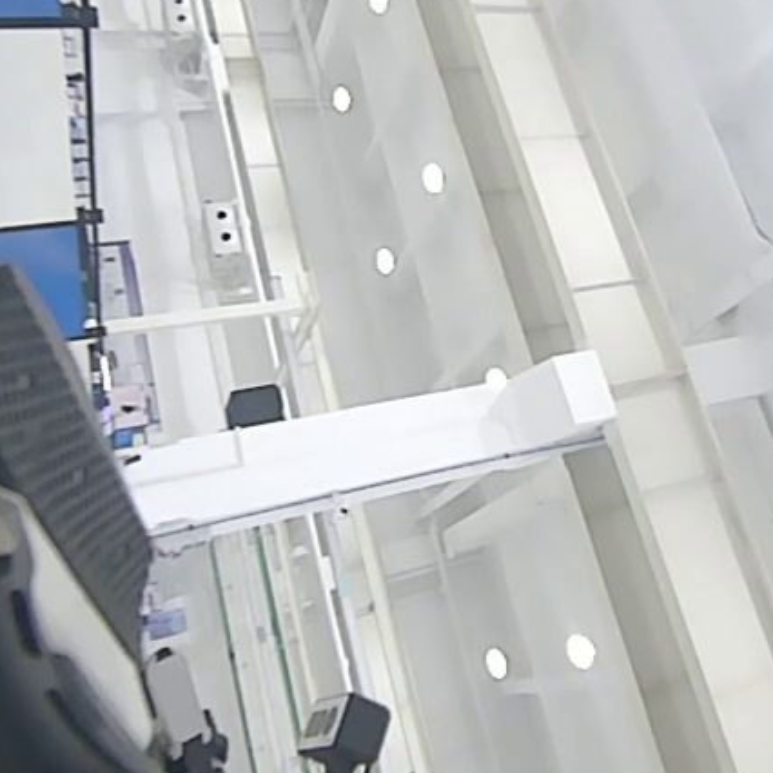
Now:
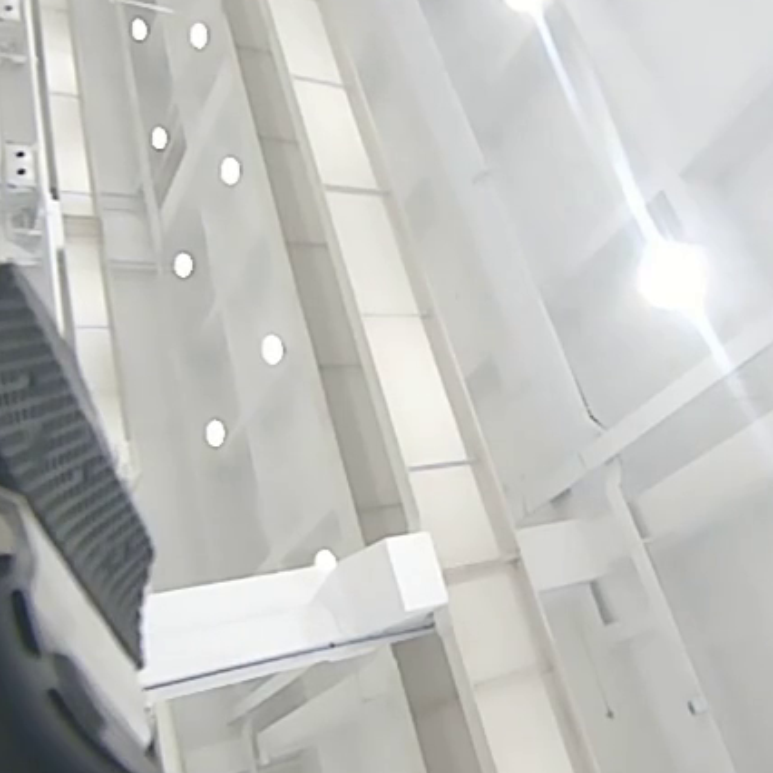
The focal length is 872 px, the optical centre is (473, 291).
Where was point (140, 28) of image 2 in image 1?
out of view
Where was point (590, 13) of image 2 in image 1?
out of view
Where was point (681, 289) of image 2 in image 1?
out of view
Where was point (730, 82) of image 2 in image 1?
out of view
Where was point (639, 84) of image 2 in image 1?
out of view
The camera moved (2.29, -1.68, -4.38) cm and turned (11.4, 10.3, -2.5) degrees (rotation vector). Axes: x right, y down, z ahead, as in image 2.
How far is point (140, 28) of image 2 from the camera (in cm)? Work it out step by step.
In image 1: out of view, so can't triangulate
Estimated depth: about 766.1 cm
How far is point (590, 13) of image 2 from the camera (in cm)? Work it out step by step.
In image 1: out of view, so can't triangulate
Estimated depth: about 476.7 cm
